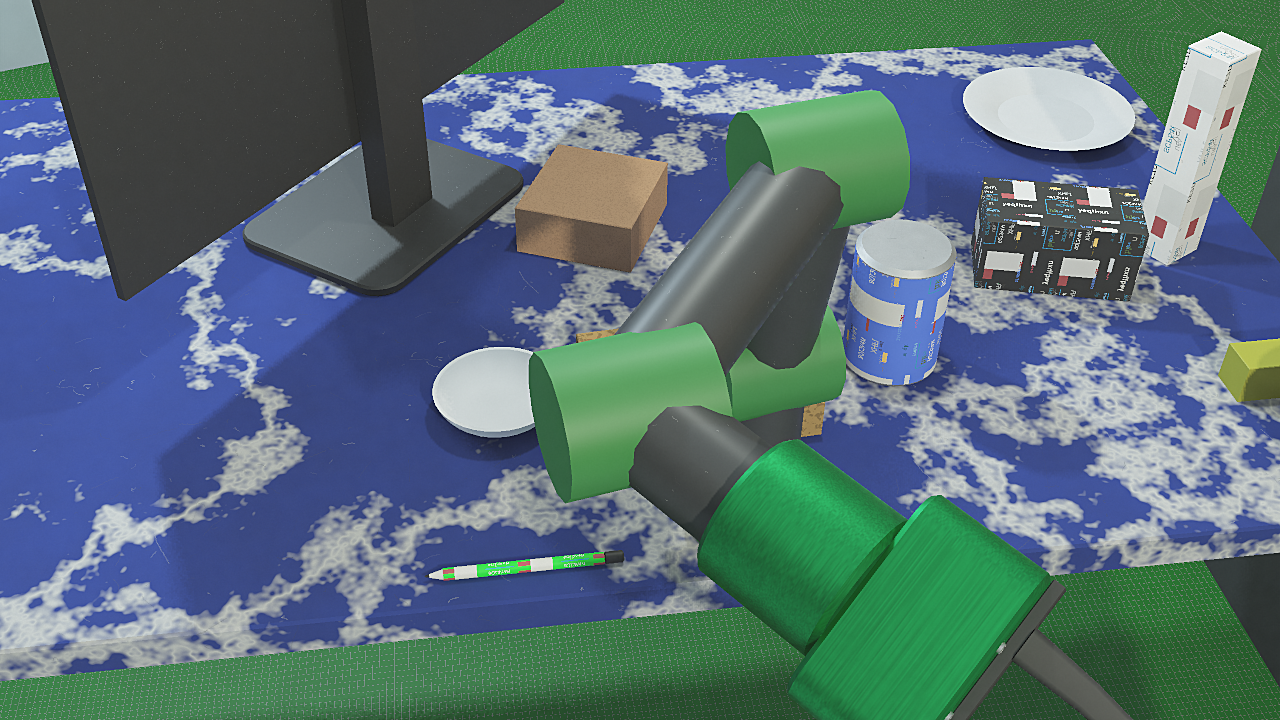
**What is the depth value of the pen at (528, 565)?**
91.1 cm

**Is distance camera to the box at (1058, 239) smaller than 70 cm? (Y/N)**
N

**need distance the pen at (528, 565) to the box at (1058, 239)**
52.1 cm

